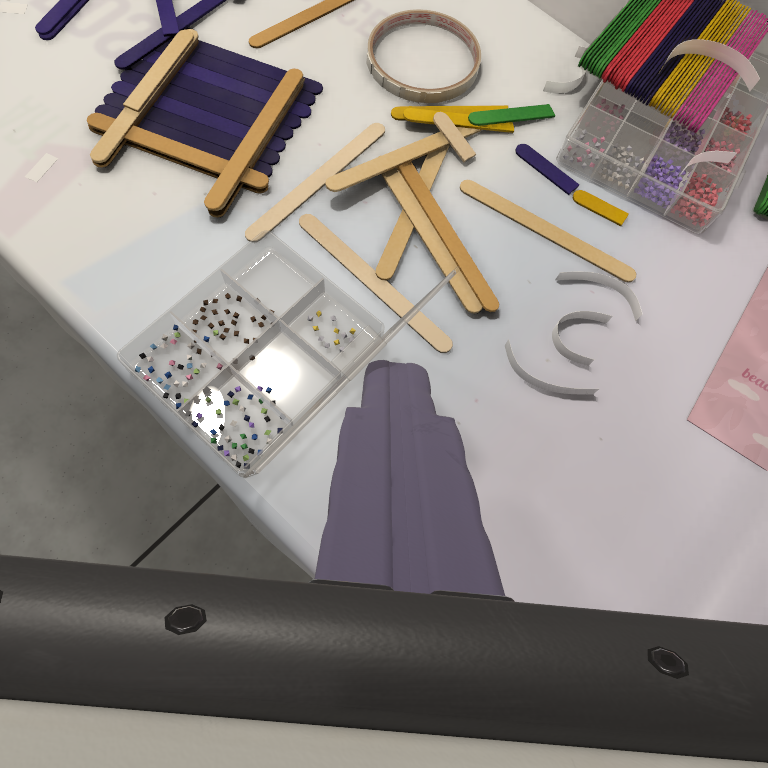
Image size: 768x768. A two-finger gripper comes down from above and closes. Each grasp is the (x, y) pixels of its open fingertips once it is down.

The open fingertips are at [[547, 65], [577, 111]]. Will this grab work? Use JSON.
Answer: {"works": true}

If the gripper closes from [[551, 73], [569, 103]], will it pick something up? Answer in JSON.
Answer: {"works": true}

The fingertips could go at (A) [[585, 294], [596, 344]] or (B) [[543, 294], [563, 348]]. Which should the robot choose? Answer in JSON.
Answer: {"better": "A", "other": "blocked"}

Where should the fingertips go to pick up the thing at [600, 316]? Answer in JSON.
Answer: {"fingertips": [[578, 297], [586, 340]]}

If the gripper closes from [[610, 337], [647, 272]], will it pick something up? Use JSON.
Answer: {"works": false, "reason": "blocked"}

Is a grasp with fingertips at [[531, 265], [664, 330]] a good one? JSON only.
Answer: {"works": true}

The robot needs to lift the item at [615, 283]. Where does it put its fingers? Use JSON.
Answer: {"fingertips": [[594, 302], [611, 266]]}

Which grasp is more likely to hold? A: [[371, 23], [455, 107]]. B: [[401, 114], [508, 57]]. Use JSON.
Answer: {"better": "A", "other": "slips"}

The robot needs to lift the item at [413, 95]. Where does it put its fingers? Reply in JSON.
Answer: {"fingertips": [[354, 47], [491, 69]]}

